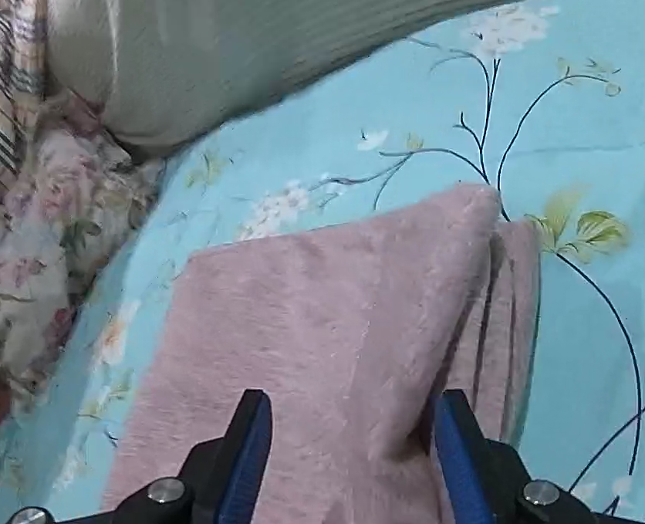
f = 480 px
the surface at column 56, row 115 distance to camera: 0.602 meters.
3D distance between the surface at column 163, row 158 and the surface at column 589, row 435: 0.639 meters.
farther of the surface at column 567, row 160 and the surface at column 589, row 435: The surface at column 567, row 160.
the surface at column 126, row 183 depth: 0.642 meters.
the surface at column 163, row 158 depth from viewpoint: 0.654 meters.
